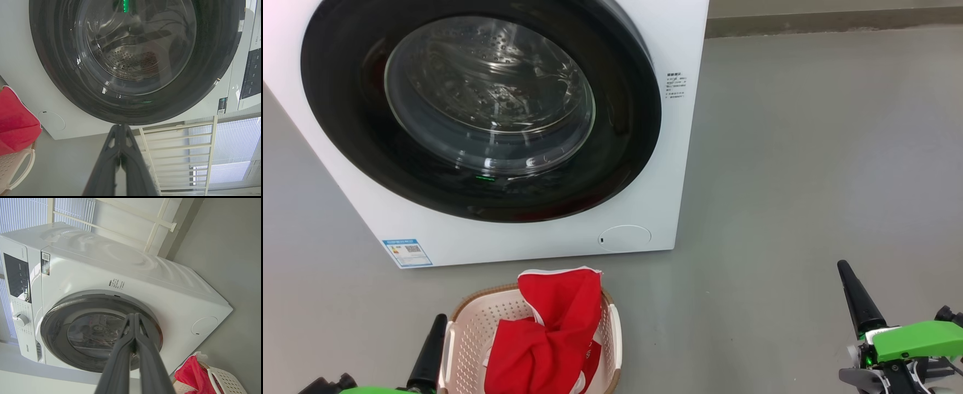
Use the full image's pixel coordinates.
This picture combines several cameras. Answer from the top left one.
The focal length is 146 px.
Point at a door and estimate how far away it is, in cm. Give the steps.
Location: (64, 78)
Edge pixels: (41, 62), (230, 62)
Size in the image = 230 - 41 = 189 px
True size ≈ 45.3 cm
Depth = focal length * true size / size in the image = 146 * 45.3 / 189 = 35.0 cm
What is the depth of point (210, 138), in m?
1.51
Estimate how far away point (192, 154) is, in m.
1.64
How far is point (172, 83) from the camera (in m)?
0.39
